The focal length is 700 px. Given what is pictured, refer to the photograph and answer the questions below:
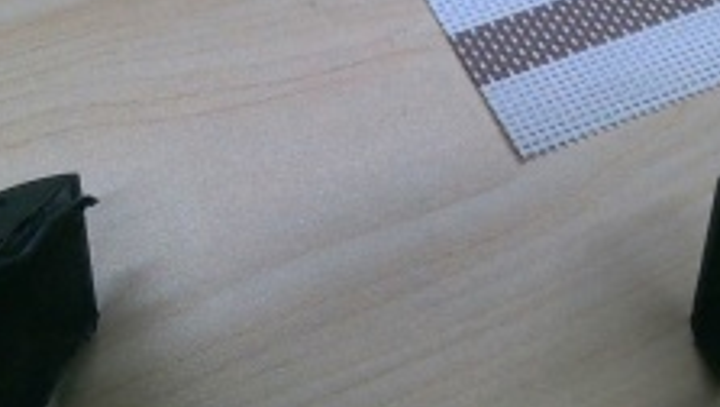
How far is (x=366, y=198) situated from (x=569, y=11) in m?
0.052

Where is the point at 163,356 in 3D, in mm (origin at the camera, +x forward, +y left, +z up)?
(97, 27, -21)

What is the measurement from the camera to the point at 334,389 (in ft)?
0.316

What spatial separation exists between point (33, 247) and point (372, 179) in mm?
52

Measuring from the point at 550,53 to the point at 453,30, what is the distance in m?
0.017

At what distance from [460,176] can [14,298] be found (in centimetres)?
6.6

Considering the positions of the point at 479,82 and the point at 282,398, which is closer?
the point at 282,398

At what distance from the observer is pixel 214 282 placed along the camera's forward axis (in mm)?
102

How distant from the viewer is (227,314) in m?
0.100

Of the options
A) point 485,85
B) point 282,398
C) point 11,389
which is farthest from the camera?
point 485,85

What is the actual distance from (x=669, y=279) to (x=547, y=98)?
34 millimetres

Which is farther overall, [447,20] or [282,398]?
[447,20]

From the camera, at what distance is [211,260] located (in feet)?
0.338

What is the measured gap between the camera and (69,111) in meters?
0.113

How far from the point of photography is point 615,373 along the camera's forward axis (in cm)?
9.9

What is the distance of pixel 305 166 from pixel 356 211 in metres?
0.011

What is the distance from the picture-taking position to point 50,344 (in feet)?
0.255

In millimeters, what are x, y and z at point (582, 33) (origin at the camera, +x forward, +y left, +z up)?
(122, -39, 30)

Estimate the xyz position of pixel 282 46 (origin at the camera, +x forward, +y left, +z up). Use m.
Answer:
(0.119, 0.013, 0.027)

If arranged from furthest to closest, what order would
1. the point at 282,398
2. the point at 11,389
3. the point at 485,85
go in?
the point at 485,85 → the point at 282,398 → the point at 11,389

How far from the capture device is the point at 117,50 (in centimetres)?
11.8

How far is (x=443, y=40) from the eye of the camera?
0.121 meters

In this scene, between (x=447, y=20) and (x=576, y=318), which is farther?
(x=447, y=20)
